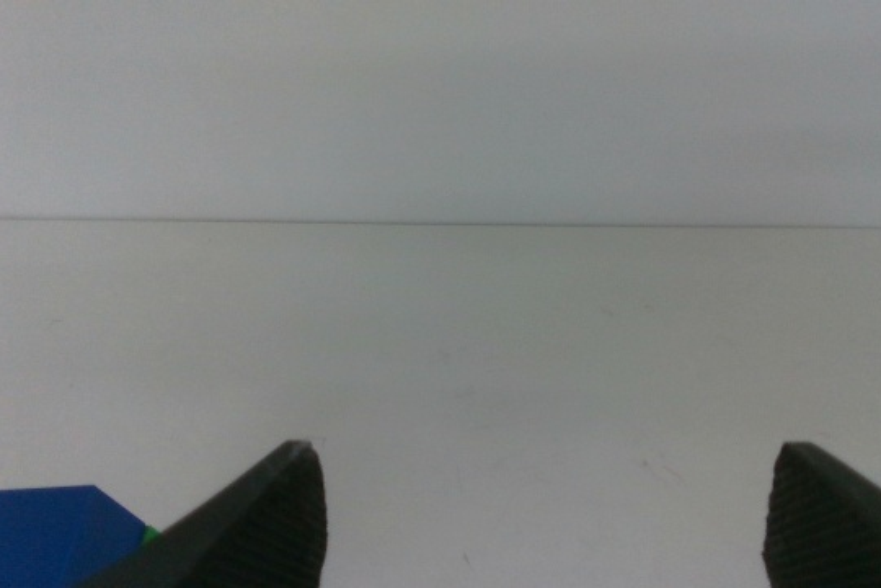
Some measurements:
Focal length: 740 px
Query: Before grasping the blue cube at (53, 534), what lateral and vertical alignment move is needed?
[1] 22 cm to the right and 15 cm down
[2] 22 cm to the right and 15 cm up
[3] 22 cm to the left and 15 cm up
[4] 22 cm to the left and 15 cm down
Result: 4
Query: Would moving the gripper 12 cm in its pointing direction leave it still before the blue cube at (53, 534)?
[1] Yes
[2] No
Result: 1
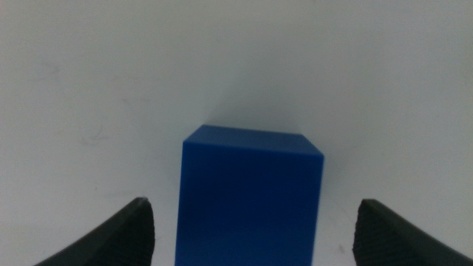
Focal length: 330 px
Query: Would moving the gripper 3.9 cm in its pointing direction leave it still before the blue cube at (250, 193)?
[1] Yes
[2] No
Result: 2
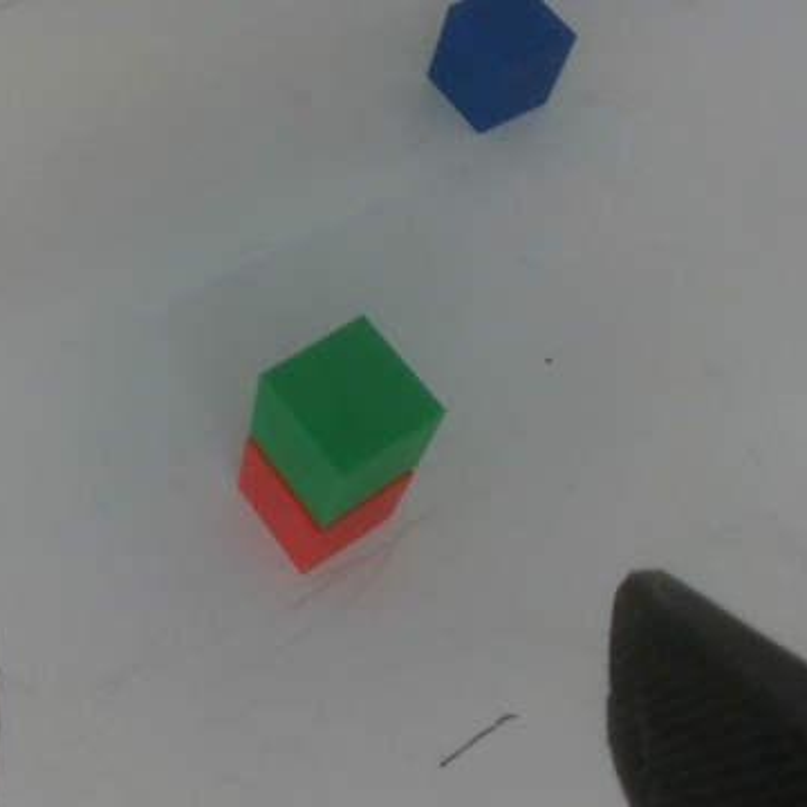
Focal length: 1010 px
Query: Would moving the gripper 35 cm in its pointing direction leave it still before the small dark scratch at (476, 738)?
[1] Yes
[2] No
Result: 2
